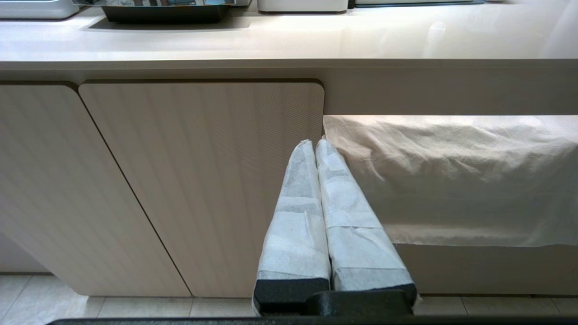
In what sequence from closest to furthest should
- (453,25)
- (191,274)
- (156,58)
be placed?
(156,58)
(453,25)
(191,274)

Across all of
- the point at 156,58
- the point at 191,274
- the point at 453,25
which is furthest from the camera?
the point at 191,274

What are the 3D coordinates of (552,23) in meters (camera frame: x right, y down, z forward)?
(0.503, -0.273, 0.561)

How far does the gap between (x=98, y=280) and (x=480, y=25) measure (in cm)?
130.4

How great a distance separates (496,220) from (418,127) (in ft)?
1.104

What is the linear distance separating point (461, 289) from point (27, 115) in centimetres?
130.3

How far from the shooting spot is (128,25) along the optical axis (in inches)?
22.57

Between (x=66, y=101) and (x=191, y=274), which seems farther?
(x=191, y=274)

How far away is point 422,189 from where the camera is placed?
799 millimetres

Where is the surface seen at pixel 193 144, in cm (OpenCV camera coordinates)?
(-18.4, -4.0, 55.9)

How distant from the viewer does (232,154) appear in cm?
57.7

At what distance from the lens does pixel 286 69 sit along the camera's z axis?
465 millimetres

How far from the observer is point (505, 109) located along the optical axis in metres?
0.513

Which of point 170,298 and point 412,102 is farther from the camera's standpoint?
point 170,298

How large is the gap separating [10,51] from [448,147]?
3.112 feet

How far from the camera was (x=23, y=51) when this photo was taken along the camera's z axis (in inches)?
19.00

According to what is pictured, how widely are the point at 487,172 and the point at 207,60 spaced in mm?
743

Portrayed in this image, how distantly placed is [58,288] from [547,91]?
1.605 metres

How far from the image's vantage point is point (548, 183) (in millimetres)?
763

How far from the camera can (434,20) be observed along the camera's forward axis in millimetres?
578

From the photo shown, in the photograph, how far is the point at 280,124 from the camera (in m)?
0.526

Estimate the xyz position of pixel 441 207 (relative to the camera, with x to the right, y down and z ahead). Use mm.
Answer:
(420, 115, 811)

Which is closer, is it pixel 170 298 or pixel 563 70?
pixel 563 70
